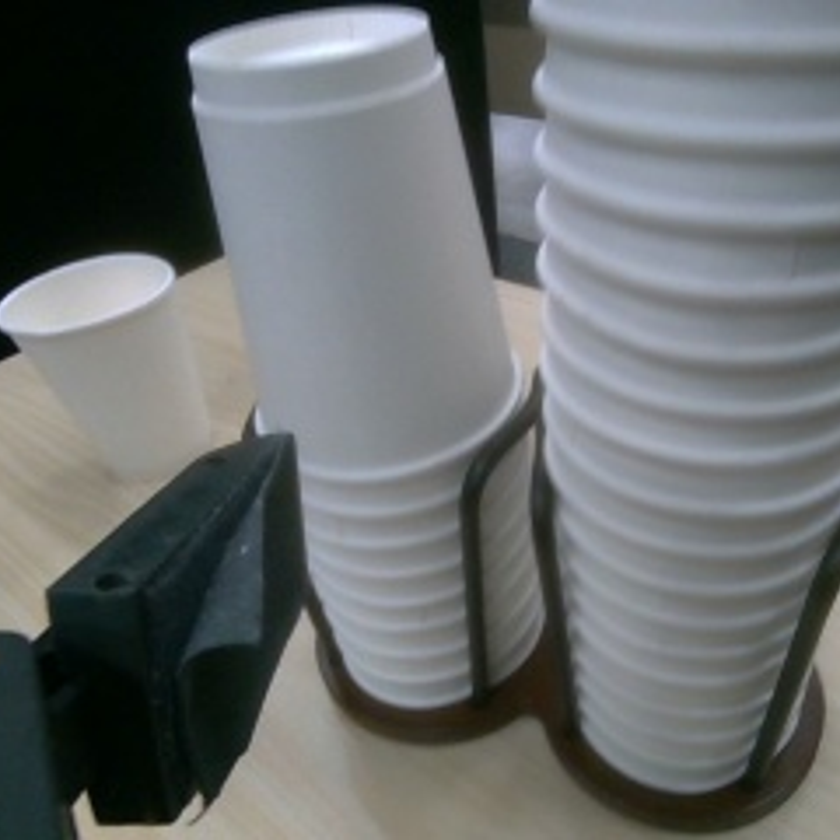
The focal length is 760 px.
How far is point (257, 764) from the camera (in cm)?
29.3
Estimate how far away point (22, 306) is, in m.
0.402
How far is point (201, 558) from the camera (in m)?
0.071
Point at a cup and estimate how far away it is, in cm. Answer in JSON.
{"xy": [110, 337], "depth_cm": 37.8}
